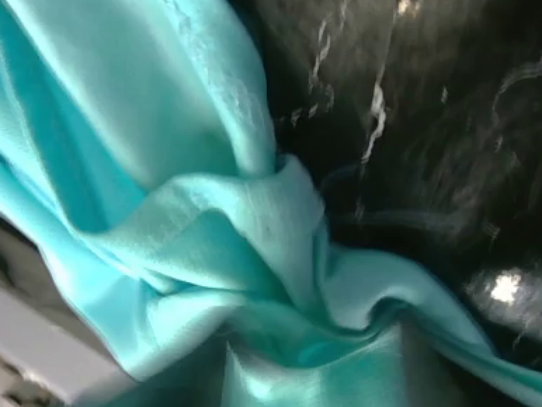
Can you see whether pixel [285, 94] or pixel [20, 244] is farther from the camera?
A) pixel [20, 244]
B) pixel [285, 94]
A
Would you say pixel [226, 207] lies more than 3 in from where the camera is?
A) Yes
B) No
A
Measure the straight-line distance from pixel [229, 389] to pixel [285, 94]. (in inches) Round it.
3 in.
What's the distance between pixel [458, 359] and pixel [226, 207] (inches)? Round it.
2 in.
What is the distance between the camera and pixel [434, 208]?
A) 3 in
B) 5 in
B
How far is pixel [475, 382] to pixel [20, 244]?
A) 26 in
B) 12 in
B
